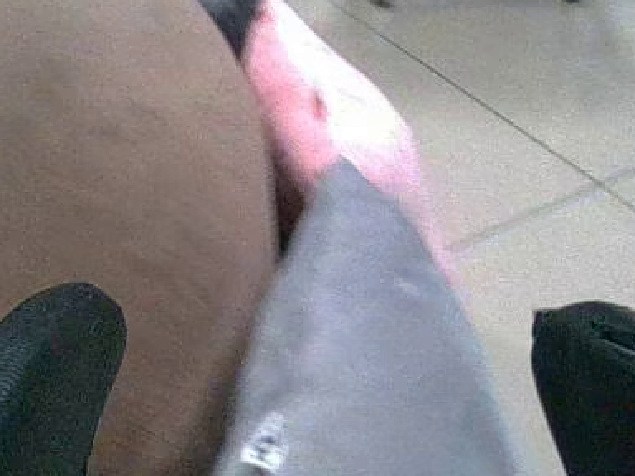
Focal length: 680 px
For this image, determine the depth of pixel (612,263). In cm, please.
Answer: 84.7 cm
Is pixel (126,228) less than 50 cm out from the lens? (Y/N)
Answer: Y
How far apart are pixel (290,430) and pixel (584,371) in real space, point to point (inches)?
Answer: 6.9 in
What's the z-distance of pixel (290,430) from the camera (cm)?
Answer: 25.0 cm
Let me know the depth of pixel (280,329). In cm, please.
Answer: 29.9 cm
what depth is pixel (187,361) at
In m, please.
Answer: 0.282 m
